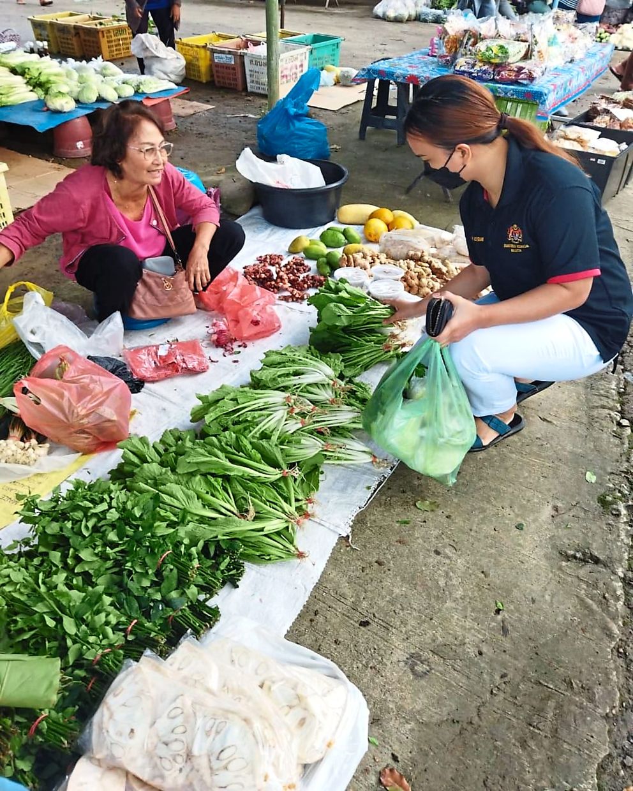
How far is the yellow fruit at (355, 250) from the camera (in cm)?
390.2
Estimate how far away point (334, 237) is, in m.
4.023
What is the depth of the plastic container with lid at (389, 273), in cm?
363.5
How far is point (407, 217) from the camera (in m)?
4.293
